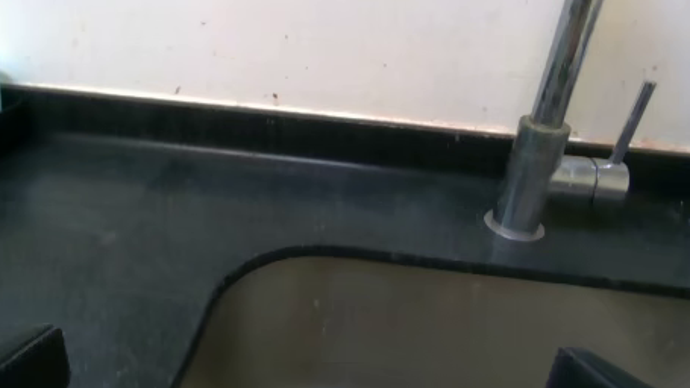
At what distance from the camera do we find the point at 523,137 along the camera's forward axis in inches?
15.33

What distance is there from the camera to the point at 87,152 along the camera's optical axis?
48.2 cm

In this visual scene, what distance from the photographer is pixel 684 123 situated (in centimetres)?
50.3

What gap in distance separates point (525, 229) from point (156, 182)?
0.323m

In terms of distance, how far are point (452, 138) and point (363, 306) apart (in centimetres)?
19.8

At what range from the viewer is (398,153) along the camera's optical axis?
1.668ft

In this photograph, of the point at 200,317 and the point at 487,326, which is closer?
the point at 200,317

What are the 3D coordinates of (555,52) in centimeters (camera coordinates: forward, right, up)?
(37.1, 15.2, 10.3)

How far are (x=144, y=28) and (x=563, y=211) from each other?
438 millimetres

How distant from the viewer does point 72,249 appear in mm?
348

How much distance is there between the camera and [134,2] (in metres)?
0.469

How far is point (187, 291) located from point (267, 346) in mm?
91

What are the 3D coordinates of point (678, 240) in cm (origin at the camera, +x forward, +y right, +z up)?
(44.6, 28.4, -3.9)

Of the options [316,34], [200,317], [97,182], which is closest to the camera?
[200,317]

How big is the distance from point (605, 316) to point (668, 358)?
0.197 feet

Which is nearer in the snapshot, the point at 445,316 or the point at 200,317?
the point at 200,317

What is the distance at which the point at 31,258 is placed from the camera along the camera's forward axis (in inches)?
13.20

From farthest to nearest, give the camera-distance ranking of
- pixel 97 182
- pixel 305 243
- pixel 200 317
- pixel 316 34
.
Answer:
pixel 316 34
pixel 97 182
pixel 305 243
pixel 200 317

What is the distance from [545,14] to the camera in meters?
0.460

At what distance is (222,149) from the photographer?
1.688ft

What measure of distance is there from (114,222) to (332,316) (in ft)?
0.623

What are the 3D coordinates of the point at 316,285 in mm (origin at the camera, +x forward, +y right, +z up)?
(392, -23, -72)
